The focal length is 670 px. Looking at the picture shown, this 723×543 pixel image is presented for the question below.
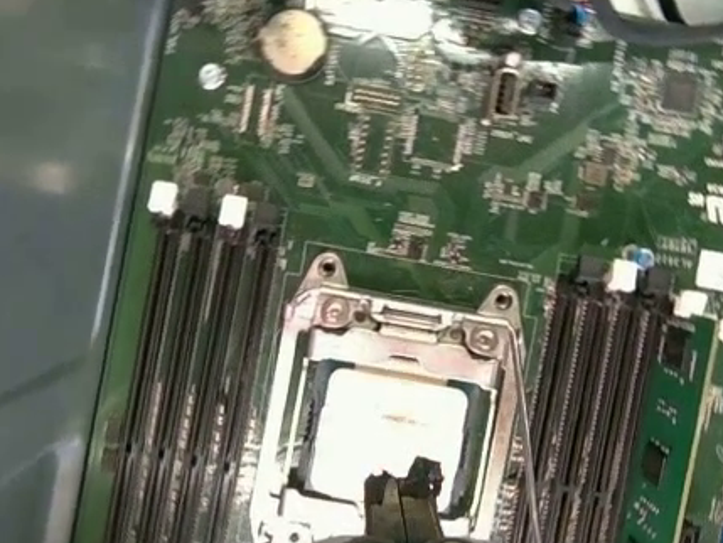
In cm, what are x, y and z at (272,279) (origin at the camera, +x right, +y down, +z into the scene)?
(-2.7, 0.2, 20.7)

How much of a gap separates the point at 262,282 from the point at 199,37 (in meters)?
0.079

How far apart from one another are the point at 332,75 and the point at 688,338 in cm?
13.1

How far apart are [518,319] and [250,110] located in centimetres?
10.7

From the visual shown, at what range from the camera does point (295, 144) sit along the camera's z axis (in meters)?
0.208

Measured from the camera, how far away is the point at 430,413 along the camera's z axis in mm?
205

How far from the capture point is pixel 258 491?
0.698 feet

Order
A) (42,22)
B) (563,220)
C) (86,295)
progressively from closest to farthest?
(42,22), (86,295), (563,220)

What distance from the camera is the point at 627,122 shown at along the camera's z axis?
21.0 centimetres

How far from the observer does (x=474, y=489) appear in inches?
8.41

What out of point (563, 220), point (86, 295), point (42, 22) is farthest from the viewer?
point (563, 220)

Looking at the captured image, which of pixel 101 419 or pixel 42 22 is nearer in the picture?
pixel 42 22

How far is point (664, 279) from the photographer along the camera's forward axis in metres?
0.194

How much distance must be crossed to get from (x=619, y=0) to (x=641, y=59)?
0.089 feet

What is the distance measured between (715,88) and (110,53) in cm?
18.4

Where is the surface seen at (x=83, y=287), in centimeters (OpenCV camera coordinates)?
(-7.8, 0.4, 18.7)

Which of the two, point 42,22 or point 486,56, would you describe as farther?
point 486,56

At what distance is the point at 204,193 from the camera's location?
0.191 m

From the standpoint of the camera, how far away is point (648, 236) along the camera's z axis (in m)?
0.212

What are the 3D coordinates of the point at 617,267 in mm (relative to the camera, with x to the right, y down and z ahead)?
(74, -1, 194)

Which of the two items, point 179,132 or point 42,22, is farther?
point 179,132

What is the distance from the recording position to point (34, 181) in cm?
14.6

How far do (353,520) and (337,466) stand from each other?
0.018m
